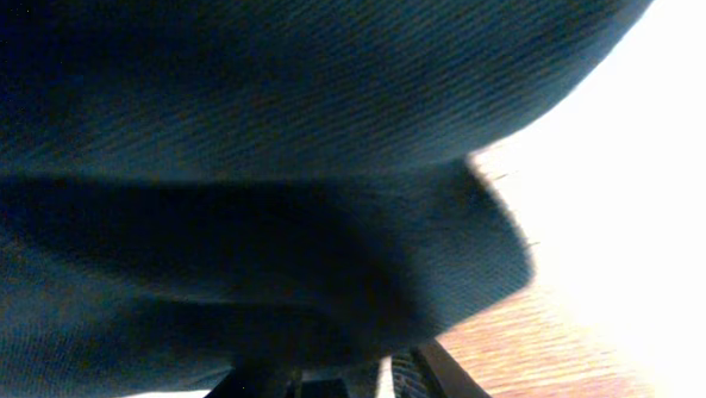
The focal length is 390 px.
Q: Taking depth into account, what's the distance between the spot at pixel [566, 116] and the spot at pixel [643, 213]?
A) 1.7cm
B) 5.5cm
C) 3.0cm
A: C
Q: Guess how far the spot at pixel [568, 79] is from the lens.
A) 6.4cm
B) 3.2cm
A: A
Q: How far away from the viewer does the spot at pixel [389, 107] sit?
A) 3.2cm
B) 6.5cm
A: B
Q: Could you estimate how far the spot at pixel [680, 372] is from the camera?
A) 6.8cm
B) 10.8cm
A: B
Q: Where along the depth axis is the spot at pixel [647, 241], counting from the camera?
A) 8.4cm
B) 3.9cm
A: A
